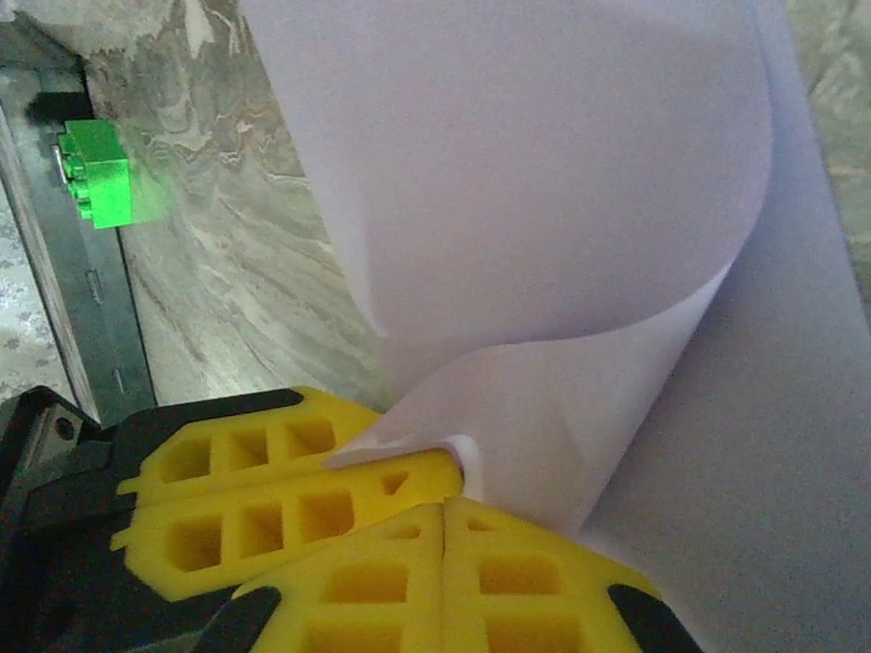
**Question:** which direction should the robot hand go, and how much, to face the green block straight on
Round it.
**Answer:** left by 17 centimeters and up by 4 centimeters

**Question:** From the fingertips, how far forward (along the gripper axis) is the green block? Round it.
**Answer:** 21 centimeters

